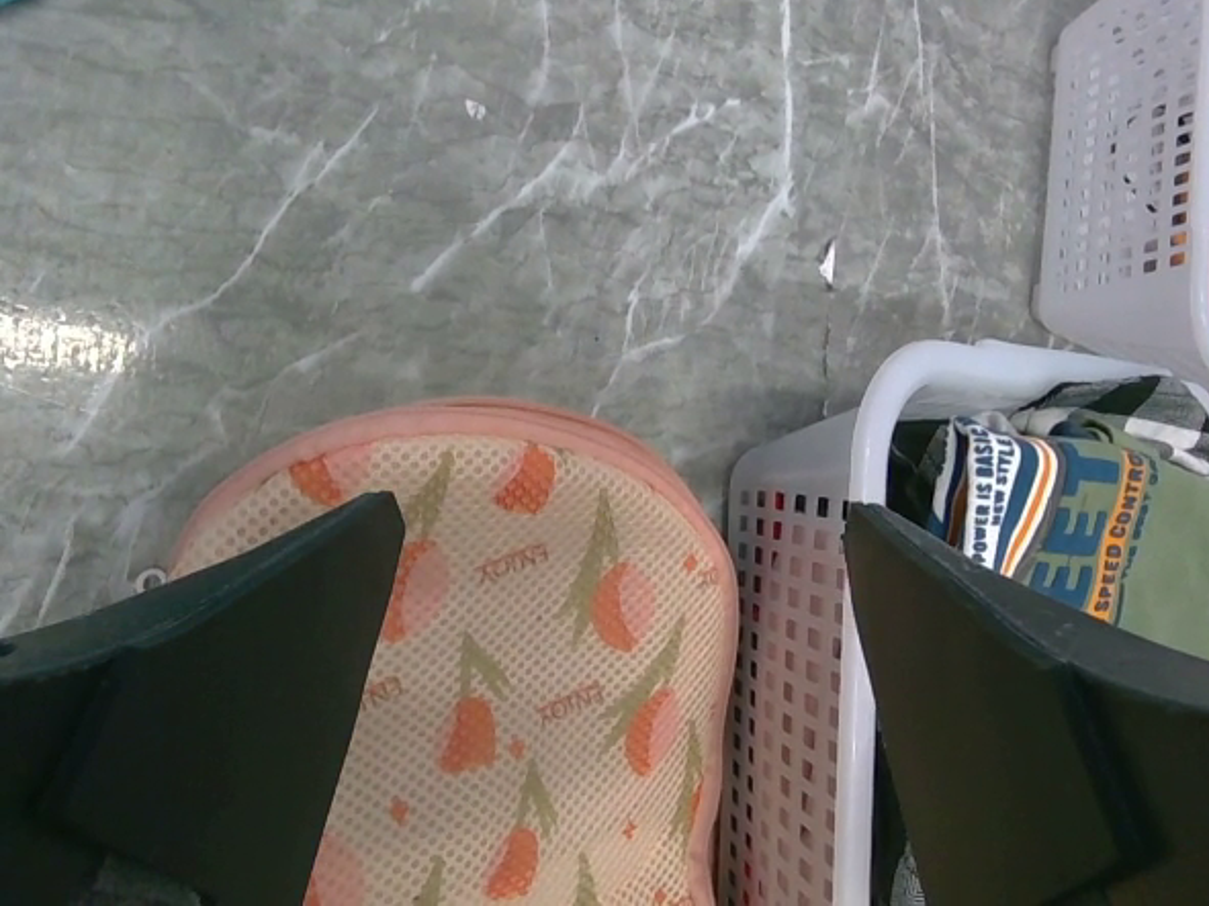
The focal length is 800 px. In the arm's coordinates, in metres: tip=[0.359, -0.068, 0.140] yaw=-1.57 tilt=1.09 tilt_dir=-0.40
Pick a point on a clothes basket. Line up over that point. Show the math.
Clothes basket: pixel (1207, 25)
Spot straight below the gripper: (440, 502)
Offset right in the image ≈ 0.347 m
Offset up in the image ≈ 0.227 m
Image right, in the arm's axes = (cos(yaw), sin(yaw)) = (cos(-1.57), sin(-1.57)) = (0.001, -1.000)
Image up, in the arm's axes = (-sin(yaw), cos(yaw)) = (1.000, 0.001)
Move = offset right · image right + offset up · image up = 0.347 · (0.001, -1.000) + 0.227 · (1.000, 0.001) = (0.227, -0.347) m
Goal = tip + move = (0.359, -0.068) + (0.227, -0.347) = (0.586, -0.415) m
Length of the move = √(0.227² + (-0.347)²) = 0.415 m
Lined up before the move (within 0.02 m)? 0.415 ≥ 0.02, so no
